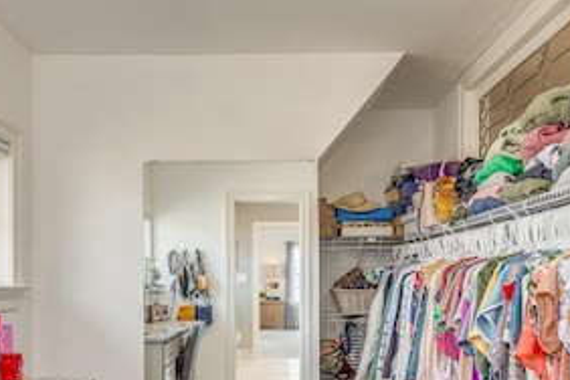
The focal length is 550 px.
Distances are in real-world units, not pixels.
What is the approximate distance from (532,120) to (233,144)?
59.6 inches

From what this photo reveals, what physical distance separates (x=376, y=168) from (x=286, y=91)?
1.19 metres

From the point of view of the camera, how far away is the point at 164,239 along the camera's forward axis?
9.89 feet

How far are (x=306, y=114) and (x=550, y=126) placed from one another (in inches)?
53.0

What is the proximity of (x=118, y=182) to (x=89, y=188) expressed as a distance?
0.16 meters

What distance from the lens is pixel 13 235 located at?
2.78m

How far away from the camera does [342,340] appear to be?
354 cm

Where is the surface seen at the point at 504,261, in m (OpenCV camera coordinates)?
(0.70, 0.24, 1.79)

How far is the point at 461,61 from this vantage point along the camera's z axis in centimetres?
327

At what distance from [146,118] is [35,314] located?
48.8 inches

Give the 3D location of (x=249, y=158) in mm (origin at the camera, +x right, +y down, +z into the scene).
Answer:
(-197, -146, 3075)

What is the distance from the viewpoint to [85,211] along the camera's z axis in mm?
3039

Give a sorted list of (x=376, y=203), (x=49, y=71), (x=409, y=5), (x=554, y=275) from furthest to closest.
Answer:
(x=376, y=203), (x=49, y=71), (x=409, y=5), (x=554, y=275)

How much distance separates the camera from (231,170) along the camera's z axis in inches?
121

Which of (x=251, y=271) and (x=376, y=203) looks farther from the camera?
(x=376, y=203)

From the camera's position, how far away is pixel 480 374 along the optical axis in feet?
5.63

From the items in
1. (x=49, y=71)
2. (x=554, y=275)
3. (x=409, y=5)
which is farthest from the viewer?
(x=49, y=71)

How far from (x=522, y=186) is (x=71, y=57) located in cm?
242

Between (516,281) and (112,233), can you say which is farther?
(112,233)

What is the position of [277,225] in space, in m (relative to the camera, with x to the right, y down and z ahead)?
(-0.04, 0.21, 3.06)

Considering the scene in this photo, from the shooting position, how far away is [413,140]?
4.09 meters

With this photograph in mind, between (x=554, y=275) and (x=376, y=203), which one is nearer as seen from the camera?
(x=554, y=275)

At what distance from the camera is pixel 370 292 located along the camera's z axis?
3543 mm
